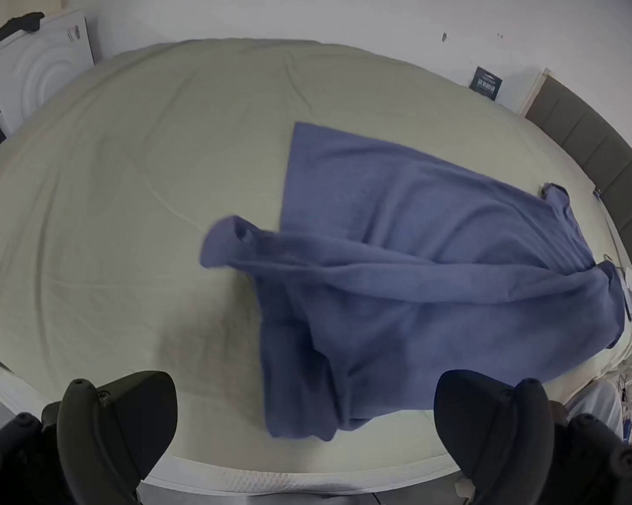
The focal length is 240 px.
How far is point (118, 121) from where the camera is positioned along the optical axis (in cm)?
26.0

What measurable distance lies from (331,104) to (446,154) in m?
0.195

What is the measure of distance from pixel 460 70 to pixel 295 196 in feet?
4.066

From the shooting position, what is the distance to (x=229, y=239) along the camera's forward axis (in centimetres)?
18.0

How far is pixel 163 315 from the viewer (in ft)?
0.474

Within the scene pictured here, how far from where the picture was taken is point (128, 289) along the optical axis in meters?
0.147

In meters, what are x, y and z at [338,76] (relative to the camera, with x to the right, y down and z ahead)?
(0.052, -0.378, 0.435)

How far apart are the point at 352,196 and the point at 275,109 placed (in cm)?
18.8

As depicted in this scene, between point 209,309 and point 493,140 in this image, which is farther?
point 493,140

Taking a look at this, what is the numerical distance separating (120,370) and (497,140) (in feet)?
2.430

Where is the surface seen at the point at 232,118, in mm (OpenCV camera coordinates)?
(-109, -177, 278)

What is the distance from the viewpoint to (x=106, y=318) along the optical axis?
13.2 centimetres

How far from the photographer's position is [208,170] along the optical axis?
0.221 meters

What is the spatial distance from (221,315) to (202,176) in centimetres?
14.2

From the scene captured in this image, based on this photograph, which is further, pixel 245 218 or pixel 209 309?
pixel 245 218

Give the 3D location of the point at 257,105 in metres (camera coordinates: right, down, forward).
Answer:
(-0.082, -0.213, 0.305)

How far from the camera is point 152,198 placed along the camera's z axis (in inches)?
7.62

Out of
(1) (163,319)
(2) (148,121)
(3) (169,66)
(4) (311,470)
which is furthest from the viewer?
(3) (169,66)

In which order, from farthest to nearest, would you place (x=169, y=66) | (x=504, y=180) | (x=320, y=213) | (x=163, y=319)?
(x=169, y=66) > (x=504, y=180) > (x=320, y=213) > (x=163, y=319)

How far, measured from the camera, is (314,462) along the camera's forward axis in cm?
11.5

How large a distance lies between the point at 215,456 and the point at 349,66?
0.740m

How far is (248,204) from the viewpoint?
0.678ft

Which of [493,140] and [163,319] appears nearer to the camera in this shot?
[163,319]
